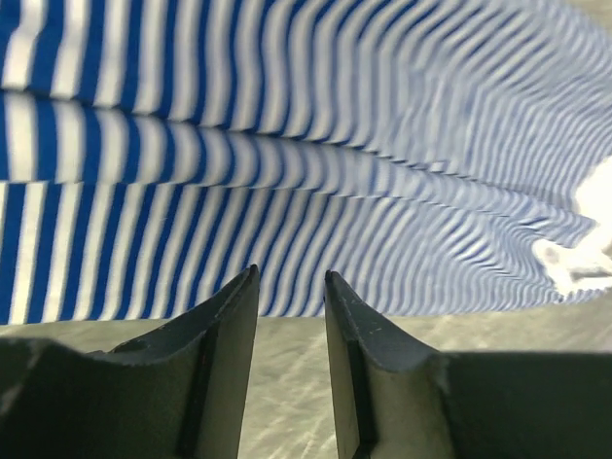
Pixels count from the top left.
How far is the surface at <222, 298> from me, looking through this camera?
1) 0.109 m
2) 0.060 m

1) 0.109 m

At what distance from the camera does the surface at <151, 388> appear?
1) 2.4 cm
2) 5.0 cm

2) 5.0 cm

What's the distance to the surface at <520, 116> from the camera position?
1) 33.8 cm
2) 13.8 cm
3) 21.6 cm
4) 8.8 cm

3) 21.6 cm

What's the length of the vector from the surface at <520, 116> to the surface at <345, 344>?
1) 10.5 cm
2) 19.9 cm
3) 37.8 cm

2) 19.9 cm

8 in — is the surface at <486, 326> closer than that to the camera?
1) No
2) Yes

1) No

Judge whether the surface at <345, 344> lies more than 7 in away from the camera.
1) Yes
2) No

2) No

